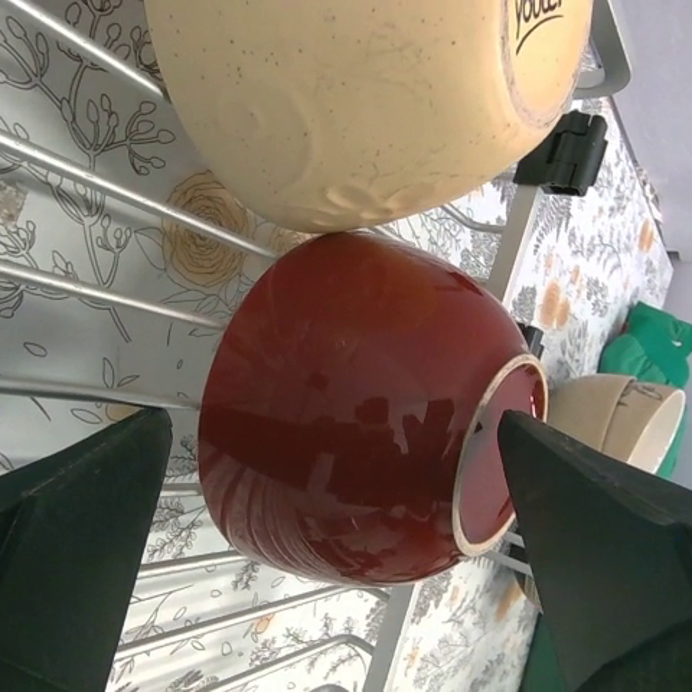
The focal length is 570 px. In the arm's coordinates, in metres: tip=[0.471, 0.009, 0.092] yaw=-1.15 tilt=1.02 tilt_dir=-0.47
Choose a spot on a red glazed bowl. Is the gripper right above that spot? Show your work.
Red glazed bowl: at (369, 368)
Spot straight below the gripper: (332, 419)
Error right in the image ~ -0.001 m
Error up in the image ~ 0.017 m
Image right, in the arm's axes = (cos(yaw), sin(yaw)) = (cos(-1.15), sin(-1.15)) = (0.408, -0.913)
Image up, in the arm's axes = (-sin(yaw), cos(yaw)) = (0.913, 0.408)
Move = error right * image right + error up * image up = -0.001 * (0.408, -0.913) + 0.017 * (0.913, 0.408) = (0.015, 0.008) m
New position = tip + move = (0.471, 0.009) + (0.015, 0.008) = (0.486, 0.017) m
Distance to move = sqrt(0.015**2 + 0.008**2) = 0.017 m
Lined up (within 0.02 m)? 0.017 < 0.02, so yes
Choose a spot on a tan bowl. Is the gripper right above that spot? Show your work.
Tan bowl: at (340, 116)
Spot straight below the gripper: (332, 419)
Error right in the image ~ -0.010 m
Error up in the image ~ 0.073 m
Image right, in the arm's axes = (cos(yaw), sin(yaw)) = (cos(-1.15), sin(-1.15)) = (0.408, -0.913)
Image up, in the arm's axes = (-sin(yaw), cos(yaw)) = (0.913, 0.408)
Move = error right * image right + error up * image up = -0.010 * (0.408, -0.913) + 0.073 * (0.913, 0.408) = (0.063, 0.039) m
New position = tip + move = (0.471, 0.009) + (0.063, 0.039) = (0.534, 0.048) m
Distance to move = sqrt(0.063**2 + 0.039**2) = 0.074 m
Lined up (within 0.02 m)? 0.074 >= 0.02, so no
